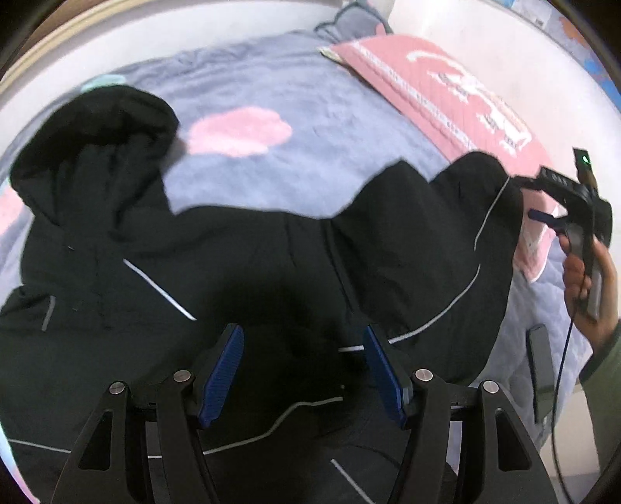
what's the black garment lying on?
a bed with a patterned cover
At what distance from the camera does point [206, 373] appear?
Close to 7.6 cm.
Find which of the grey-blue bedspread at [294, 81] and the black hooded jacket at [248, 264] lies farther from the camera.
The grey-blue bedspread is more distant.
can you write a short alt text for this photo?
a black garment with light trim lies spread out on a bed while grippers reach in, one of them hand-held at the right.
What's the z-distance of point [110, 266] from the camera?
I'd say 17.8 cm.
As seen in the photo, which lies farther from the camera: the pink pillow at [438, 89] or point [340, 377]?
The pink pillow at [438, 89], I'd say.
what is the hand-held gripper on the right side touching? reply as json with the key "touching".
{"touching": "the end of the black garment's sleeve"}
